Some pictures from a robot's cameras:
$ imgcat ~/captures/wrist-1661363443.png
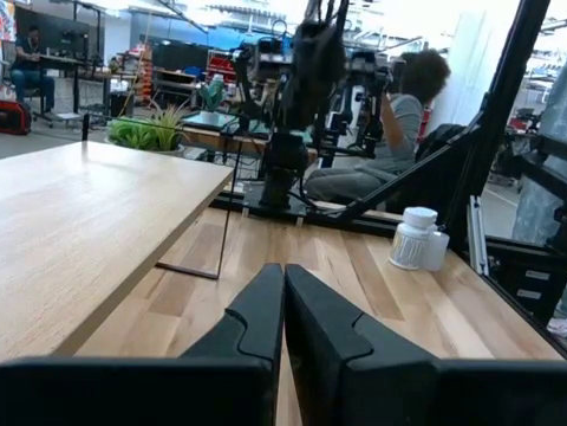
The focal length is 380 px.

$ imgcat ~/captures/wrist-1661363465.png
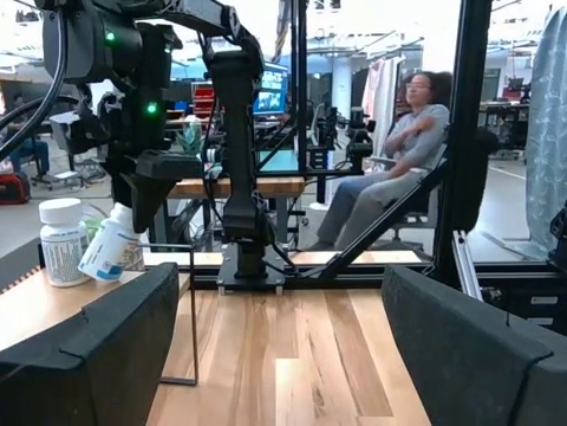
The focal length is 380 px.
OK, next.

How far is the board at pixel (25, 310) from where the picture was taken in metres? Around 0.370 m
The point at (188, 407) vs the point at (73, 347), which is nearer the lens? The point at (73, 347)
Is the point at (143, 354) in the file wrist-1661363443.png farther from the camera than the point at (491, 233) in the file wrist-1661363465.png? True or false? False
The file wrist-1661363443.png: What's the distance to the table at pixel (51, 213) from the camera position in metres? Around 0.267 m
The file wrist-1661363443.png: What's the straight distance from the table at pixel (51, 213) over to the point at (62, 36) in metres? Around 5.435 m
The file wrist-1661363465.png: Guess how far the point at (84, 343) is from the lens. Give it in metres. Around 0.059 m
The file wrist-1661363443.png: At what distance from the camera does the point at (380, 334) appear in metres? Around 0.068 m
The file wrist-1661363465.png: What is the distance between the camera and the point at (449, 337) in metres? Around 0.079 m
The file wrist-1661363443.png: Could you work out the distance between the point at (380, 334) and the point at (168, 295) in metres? Around 0.418 m
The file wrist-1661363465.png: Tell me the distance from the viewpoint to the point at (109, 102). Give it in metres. Around 0.337 m
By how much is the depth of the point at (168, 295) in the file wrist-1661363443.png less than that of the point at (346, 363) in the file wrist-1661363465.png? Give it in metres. 0.079 m
